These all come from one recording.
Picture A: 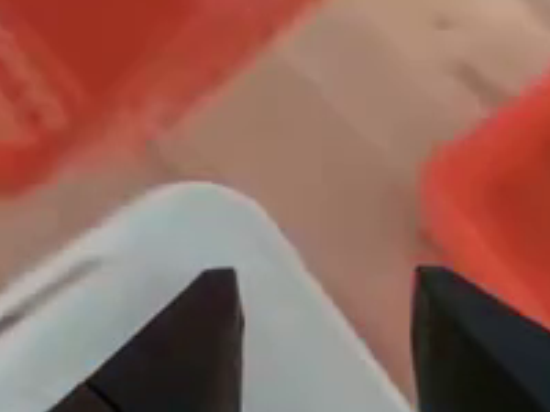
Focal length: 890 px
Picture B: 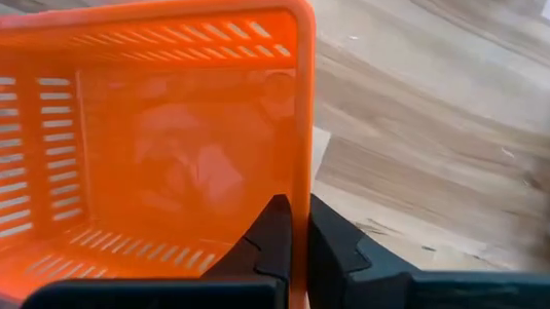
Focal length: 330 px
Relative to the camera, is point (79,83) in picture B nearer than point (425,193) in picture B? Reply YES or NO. YES
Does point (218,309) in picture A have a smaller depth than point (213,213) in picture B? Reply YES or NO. YES
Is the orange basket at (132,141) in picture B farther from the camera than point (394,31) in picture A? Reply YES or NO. NO
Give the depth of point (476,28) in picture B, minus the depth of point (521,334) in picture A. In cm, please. 14.5 centimeters
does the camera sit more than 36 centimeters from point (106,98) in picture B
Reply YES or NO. NO
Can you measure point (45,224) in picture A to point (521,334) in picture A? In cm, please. 25.6 centimeters
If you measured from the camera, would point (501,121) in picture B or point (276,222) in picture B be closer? point (276,222) in picture B
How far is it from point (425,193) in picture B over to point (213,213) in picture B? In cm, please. 14.8 centimeters
